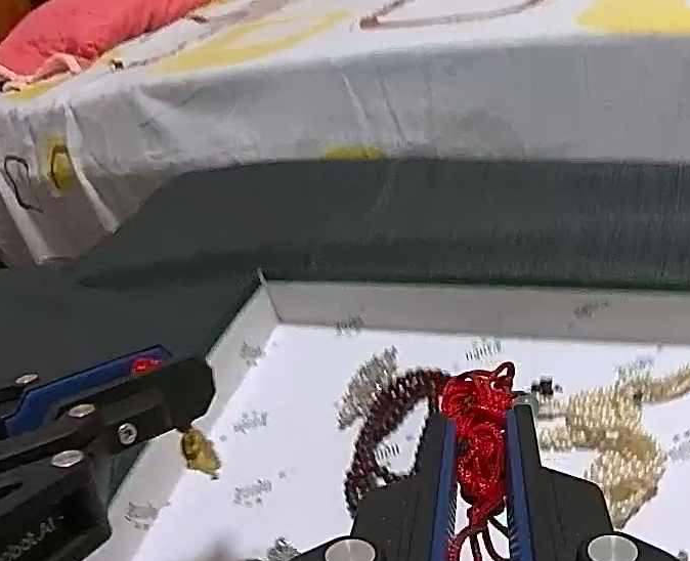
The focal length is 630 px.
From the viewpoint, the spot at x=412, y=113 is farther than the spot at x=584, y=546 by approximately 44.6cm.
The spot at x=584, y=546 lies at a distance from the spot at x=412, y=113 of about 48.1cm.
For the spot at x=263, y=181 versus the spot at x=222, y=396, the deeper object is the spot at x=263, y=181.
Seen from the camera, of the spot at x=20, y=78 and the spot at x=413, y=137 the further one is the spot at x=20, y=78.
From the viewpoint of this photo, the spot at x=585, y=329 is 26.8cm away.
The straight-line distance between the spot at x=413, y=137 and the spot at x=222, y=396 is 30.2cm.
